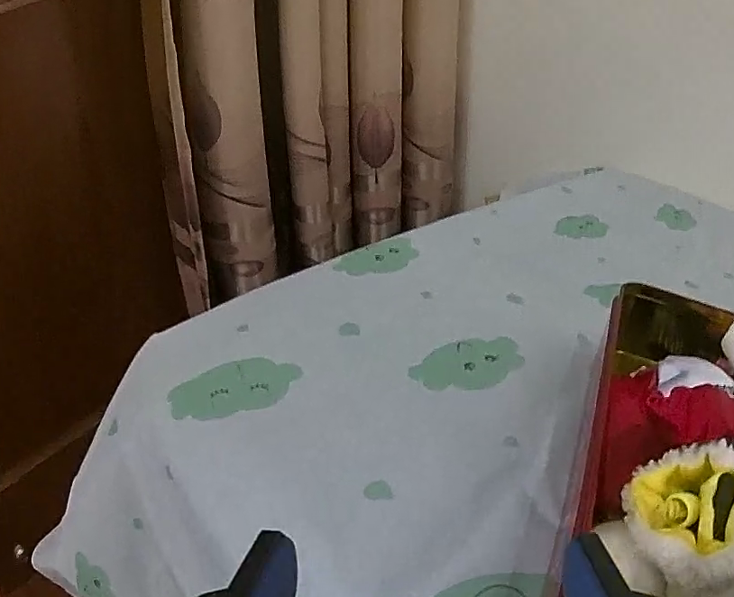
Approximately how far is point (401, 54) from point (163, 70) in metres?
0.320

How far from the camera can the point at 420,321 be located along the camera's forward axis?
32.7 centimetres

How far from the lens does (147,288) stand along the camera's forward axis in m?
0.767

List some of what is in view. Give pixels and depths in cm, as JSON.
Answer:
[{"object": "yellow-white fluffy sock", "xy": [700, 528], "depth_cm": 13.4}]

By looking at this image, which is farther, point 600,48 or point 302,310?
point 600,48

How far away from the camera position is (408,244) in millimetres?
413

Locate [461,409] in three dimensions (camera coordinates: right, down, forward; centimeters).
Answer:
(4.5, 5.3, 26.0)

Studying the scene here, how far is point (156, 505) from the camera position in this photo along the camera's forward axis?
25.8 cm

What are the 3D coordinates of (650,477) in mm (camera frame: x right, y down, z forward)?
(93, 57, 157)

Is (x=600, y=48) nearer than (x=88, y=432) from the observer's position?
Yes

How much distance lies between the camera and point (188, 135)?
1.955ft

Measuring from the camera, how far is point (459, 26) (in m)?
0.739

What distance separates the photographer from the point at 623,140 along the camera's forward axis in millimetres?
622

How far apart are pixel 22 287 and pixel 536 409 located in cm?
66.2

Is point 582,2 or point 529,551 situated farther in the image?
point 582,2

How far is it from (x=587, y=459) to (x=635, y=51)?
581 millimetres

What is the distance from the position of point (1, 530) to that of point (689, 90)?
1.137 m

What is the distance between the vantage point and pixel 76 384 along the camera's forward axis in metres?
0.736
